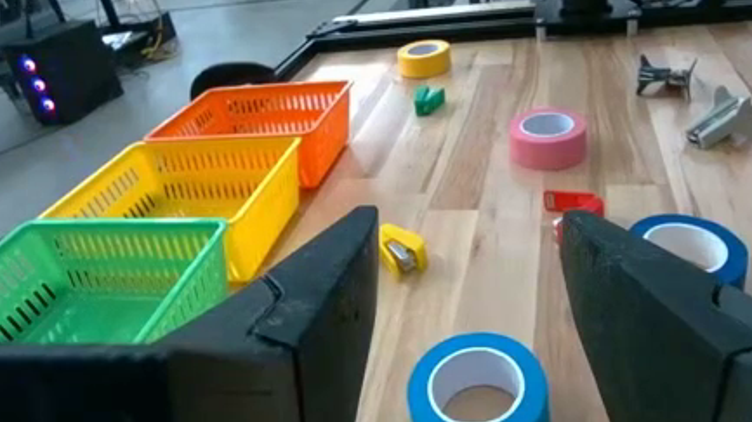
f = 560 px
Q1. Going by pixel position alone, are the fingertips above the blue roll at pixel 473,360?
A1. Yes.

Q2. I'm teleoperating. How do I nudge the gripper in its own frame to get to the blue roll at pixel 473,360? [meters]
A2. Go 0.014 meters to the right, 0.129 meters down and 0.116 meters forward.

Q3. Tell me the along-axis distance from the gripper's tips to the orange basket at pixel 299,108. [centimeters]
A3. The orange basket at pixel 299,108: 41.9 centimeters.

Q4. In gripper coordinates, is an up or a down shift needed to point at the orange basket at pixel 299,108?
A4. You'd move down.

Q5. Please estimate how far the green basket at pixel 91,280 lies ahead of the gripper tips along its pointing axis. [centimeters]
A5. Still 22.0 centimeters.

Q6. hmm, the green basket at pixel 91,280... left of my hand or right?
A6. I'd say left.

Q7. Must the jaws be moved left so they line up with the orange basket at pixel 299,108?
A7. yes

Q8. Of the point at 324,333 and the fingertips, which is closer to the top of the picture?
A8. The fingertips are nearer the top of the picture than the point at 324,333.

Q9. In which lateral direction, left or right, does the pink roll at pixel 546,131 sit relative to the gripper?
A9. Right for the pink roll at pixel 546,131.

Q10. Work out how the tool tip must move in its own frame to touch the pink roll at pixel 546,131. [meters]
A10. The TCP reaches the pink roll at pixel 546,131 after a tool-frame translation of 0.092 meters to the right, 0.092 meters down and 0.344 meters forward.

